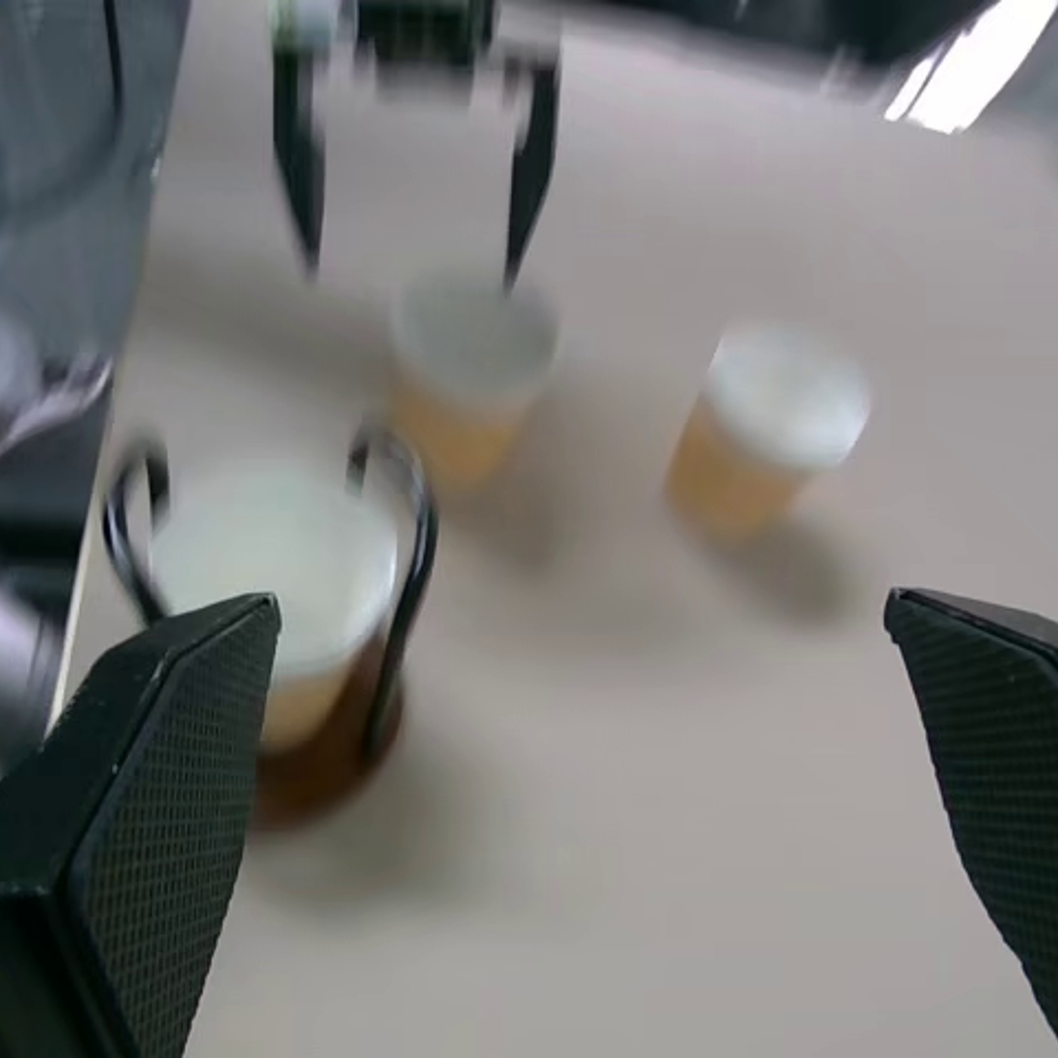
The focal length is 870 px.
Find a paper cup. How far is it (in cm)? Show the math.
Pixel: (763, 430)
Edge pixels: (698, 404), (828, 469)
Apparent size = √((828 − 698)² + (469 − 404)²) = 145 px
Actual size ≈ 6.2 cm
Distance from the camera = focal length × actual size / apparent size = 870 × 6.2 / 145 = 37.2 cm
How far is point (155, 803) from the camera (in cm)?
6.8
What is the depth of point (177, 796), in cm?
7.2
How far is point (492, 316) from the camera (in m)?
0.364
